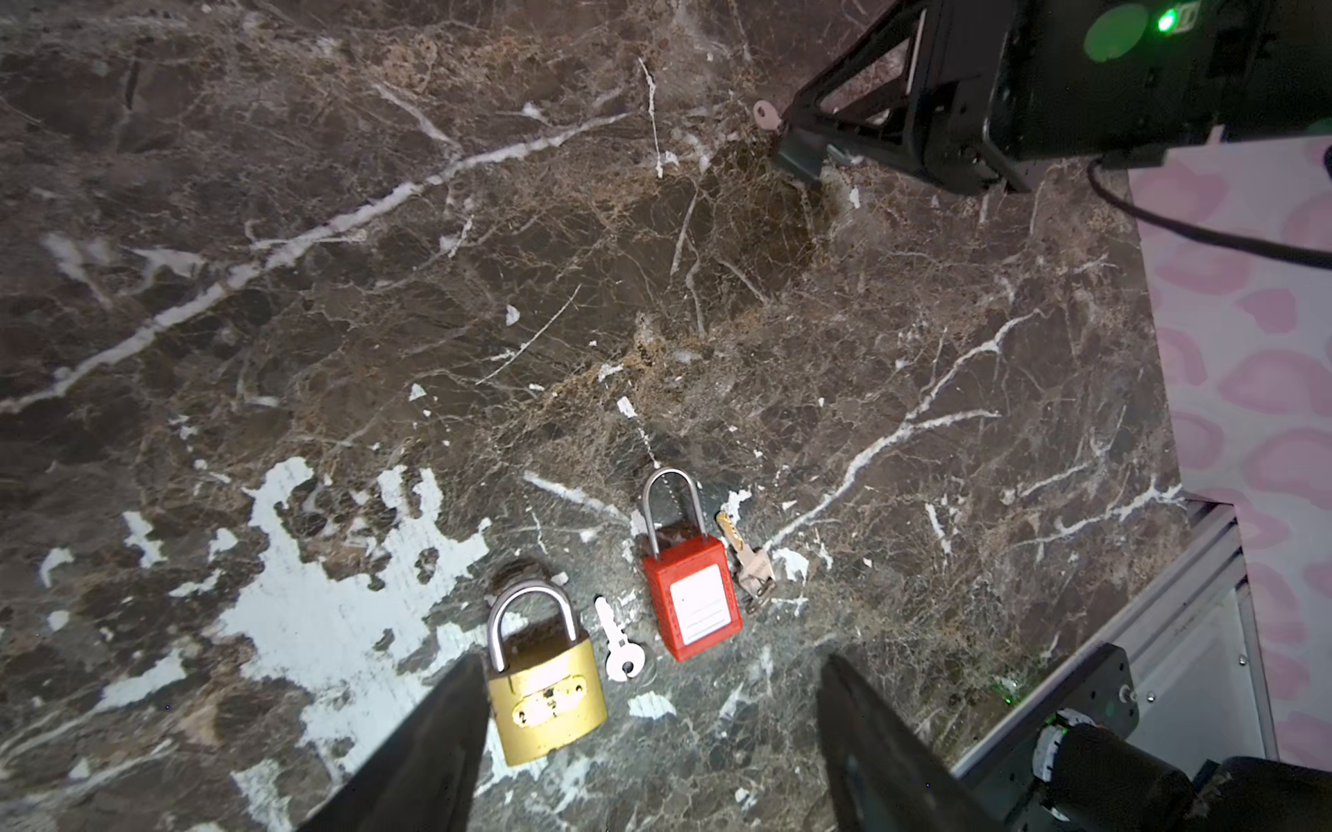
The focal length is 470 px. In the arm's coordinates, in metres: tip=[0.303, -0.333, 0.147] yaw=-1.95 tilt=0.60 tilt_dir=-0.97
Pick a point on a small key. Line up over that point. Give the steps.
Small key: pixel (626, 660)
Going straight down, the gripper lands at: (540, 536)
Error right in the image ≈ 0.043 m
Error up in the image ≈ -0.062 m
Image right, in the arm's axes = (cos(yaw), sin(yaw)) = (cos(-1.95), sin(-1.95)) = (-0.370, -0.929)
Image up, in the arm's axes = (-sin(yaw), cos(yaw)) = (0.929, -0.370)
Move = error right * image right + error up * image up = 0.043 * (-0.370, -0.929) + (-0.062) * (0.929, -0.370) = (-0.074, -0.017) m
Goal = tip + move = (0.303, -0.333) + (-0.074, -0.017) = (0.229, -0.350) m
Length of the move = sqrt((-0.074)^2 + (-0.017)^2) = 0.076 m
Lined up already (within 0.02 m)? 0.076 >= 0.02, so no
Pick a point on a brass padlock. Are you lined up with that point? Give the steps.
Brass padlock: pixel (548, 700)
Going straight down, the gripper lands at: (540, 536)
Error right in the image ≈ 0.001 m
Error up in the image ≈ -0.064 m
Image right, in the arm's axes = (cos(yaw), sin(yaw)) = (cos(-1.95), sin(-1.95)) = (-0.370, -0.929)
Image up, in the arm's axes = (-sin(yaw), cos(yaw)) = (0.929, -0.370)
Move = error right * image right + error up * image up = 0.001 * (-0.370, -0.929) + (-0.064) * (0.929, -0.370) = (-0.060, 0.023) m
Goal = tip + move = (0.303, -0.333) + (-0.060, 0.023) = (0.243, -0.310) m
Length of the move = sqrt((-0.060)^2 + 0.023^2) = 0.064 m
Lined up (within 0.02 m)? 0.064 >= 0.02, so no
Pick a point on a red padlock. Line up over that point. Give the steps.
Red padlock: pixel (691, 587)
Going straight down, the gripper lands at: (540, 536)
Error right in the image ≈ 0.069 m
Error up in the image ≈ -0.025 m
Image right, in the arm's axes = (cos(yaw), sin(yaw)) = (cos(-1.95), sin(-1.95)) = (-0.370, -0.929)
Image up, in the arm's axes = (-sin(yaw), cos(yaw)) = (0.929, -0.370)
Move = error right * image right + error up * image up = 0.069 * (-0.370, -0.929) + (-0.025) * (0.929, -0.370) = (-0.049, -0.055) m
Goal = tip + move = (0.303, -0.333) + (-0.049, -0.055) = (0.254, -0.388) m
Length of the move = sqrt((-0.049)^2 + (-0.055)^2) = 0.074 m
Lined up already (within 0.02 m)? 0.074 >= 0.02, so no
